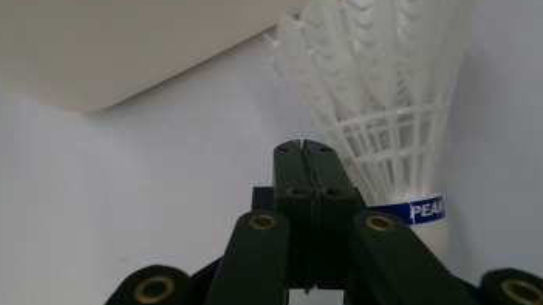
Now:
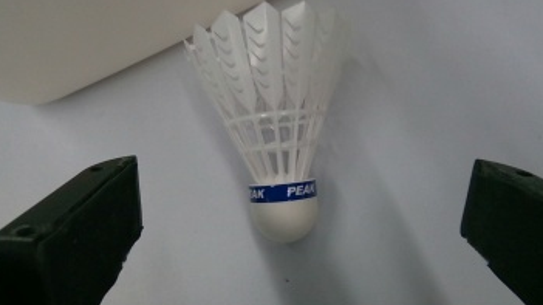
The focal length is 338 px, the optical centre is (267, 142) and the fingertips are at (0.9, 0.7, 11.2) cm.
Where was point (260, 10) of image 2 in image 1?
out of view
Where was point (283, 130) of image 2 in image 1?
[400, 134]
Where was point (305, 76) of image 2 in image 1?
[427, 60]
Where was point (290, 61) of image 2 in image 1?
[406, 42]
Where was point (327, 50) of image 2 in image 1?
[452, 24]
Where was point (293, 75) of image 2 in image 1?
[410, 60]
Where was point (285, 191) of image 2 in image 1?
[407, 212]
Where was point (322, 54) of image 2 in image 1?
[447, 30]
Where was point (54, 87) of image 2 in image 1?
[112, 91]
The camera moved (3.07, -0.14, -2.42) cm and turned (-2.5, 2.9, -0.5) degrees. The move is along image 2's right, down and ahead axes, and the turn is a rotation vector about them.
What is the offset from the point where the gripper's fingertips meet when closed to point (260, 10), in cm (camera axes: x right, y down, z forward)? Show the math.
Same point in image 1: out of view, so can't triangulate
Estimated depth ≈ 12.4 cm
Right of the camera = (x − centre x) × depth ÷ focal length = (260 − 267) × 12.4 ÷ 338 = -0.3 cm
Down from the camera = (y − centre y) × depth ÷ focal length = (10 − 142) × 12.4 ÷ 338 = -4.8 cm
From the fingertips = (right, down, depth) − fingertips = (-0.3, -4.8, 12.4) − (0.9, 0.7, 11.2) = (-1.2, -5.5, 1.2) cm
Between the fingers? no
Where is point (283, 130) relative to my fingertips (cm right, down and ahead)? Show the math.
Same point in image 1: (400, 134)
Lens distortion: small
Corrected for the turn = (400, 134) rotated by (2.5, -2.9, 0.5) degrees = (381, 121)
Disparity in x = 381 − 283 = 98 px
Pixels from centre = 381 − 267 = 114 px
Depth = (focal length × move right − pixels from centre × move ahead) ÷ disparity = (338 × 3.07 − 114 × (-2.42)) ÷ 98 = (1037.66 − (-275.88)) ÷ 98 = 1313.54 ÷ 98 = 13.4 cm
Right of the camera = (x − centre x) × depth ÷ focal length = (283 − 267) × 13.4 ÷ 338 = 0.6 cm
Down from the camera = (y − centre y) × depth ÷ focal length = (130 − 142) × 13.4 ÷ 338 = -0.5 cm
From the fingertips = (right, down, depth) − fingertips = (0.6, -0.5, 13.4) − (0.9, 0.7, 11.2) = (-0.3, -1.2, 2.2) cm
Between the fingers? no
